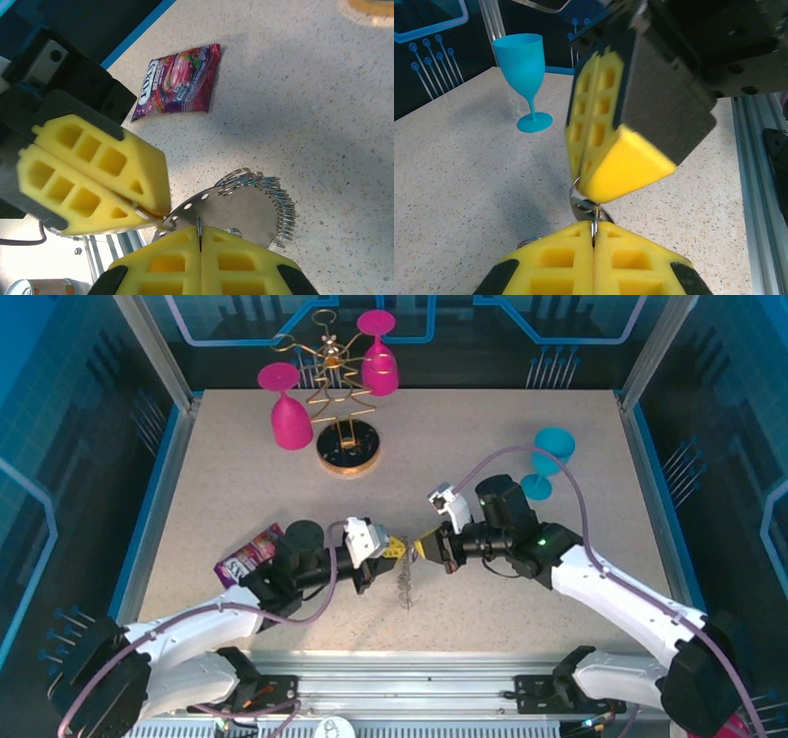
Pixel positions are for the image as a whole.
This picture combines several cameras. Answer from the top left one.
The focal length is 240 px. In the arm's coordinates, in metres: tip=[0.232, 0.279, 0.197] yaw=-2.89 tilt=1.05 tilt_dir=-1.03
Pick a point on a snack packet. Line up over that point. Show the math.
Snack packet: pixel (178, 83)
Where the gripper would land: (287, 267)
Offset right in the image ≈ -0.114 m
Offset up in the image ≈ 0.272 m
Image right, in the arm's axes = (cos(yaw), sin(yaw)) = (cos(-2.89), sin(-2.89)) = (-0.969, -0.249)
Image up, in the arm's axes = (-sin(yaw), cos(yaw)) = (0.249, -0.969)
Move = offset right × image right + offset up × image up = -0.114 × (-0.969, -0.249) + 0.272 × (0.249, -0.969) = (0.178, -0.235) m
New position = tip + move = (0.232, 0.279) + (0.178, -0.235) = (0.410, 0.044) m
Distance to move = √(0.178² + (-0.235)²) = 0.295 m
Already lined up (within 0.02 m)? 0.295 ≥ 0.02, so no
